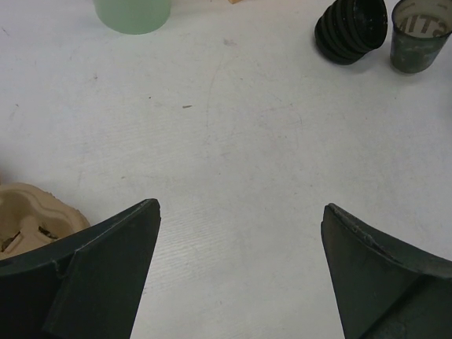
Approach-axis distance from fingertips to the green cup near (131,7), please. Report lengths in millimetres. 334mm more.
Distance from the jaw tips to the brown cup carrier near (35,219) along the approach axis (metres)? Around 0.070m to go.
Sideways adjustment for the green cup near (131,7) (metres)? It's 0.154m to the left.
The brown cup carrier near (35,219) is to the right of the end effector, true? No.
